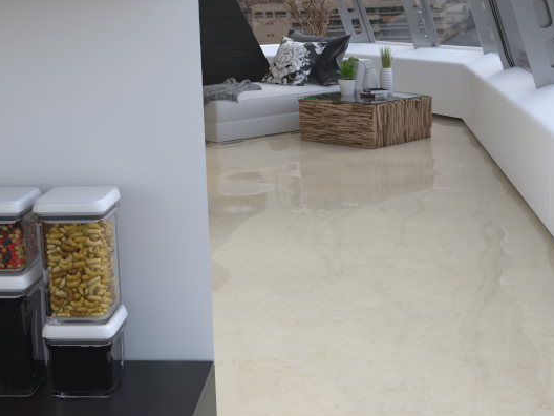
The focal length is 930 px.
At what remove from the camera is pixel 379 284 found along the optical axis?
15.4 feet

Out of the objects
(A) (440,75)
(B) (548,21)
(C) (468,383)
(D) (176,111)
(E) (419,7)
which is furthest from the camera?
(E) (419,7)

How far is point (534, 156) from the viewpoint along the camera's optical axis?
573 centimetres

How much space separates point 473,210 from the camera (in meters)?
6.10

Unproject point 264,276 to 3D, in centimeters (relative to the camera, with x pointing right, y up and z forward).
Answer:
(-6, -35, 487)

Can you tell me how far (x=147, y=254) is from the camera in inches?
62.0

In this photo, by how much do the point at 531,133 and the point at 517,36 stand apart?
2445 millimetres

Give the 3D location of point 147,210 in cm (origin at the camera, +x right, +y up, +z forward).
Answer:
(-22, 0, 156)

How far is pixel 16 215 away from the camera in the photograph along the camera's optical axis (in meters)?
1.40

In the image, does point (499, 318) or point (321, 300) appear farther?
point (321, 300)

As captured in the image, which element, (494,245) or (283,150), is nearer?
(494,245)

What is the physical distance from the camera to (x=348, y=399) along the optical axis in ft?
11.2

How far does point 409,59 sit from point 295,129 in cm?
191

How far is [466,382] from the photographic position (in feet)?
11.6

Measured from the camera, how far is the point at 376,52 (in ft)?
37.0

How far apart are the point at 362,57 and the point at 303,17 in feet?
3.50

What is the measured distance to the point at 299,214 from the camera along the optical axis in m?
6.14

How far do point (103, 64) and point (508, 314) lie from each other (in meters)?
3.10

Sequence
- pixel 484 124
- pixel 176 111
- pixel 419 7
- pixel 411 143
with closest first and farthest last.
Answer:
1. pixel 176 111
2. pixel 484 124
3. pixel 411 143
4. pixel 419 7

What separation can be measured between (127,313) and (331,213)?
4.58 m

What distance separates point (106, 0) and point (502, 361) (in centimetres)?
268

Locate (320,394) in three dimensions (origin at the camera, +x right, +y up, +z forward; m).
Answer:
(0.16, -0.68, 3.47)

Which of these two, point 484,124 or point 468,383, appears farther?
point 484,124
